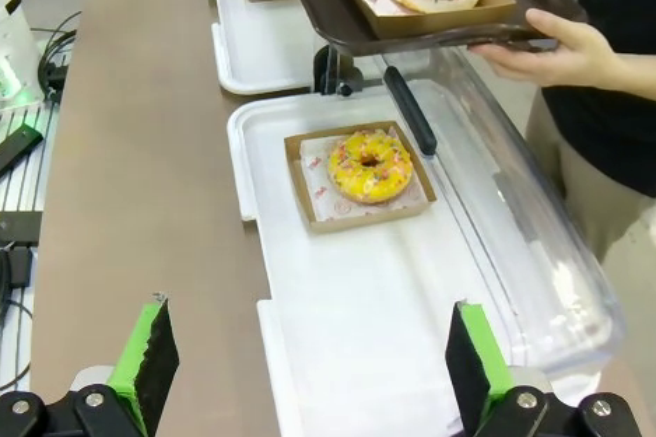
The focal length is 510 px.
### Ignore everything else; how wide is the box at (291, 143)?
About 14.9 centimetres

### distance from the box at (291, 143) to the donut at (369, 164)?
About 9.5 centimetres

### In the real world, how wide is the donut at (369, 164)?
About 9.2 centimetres

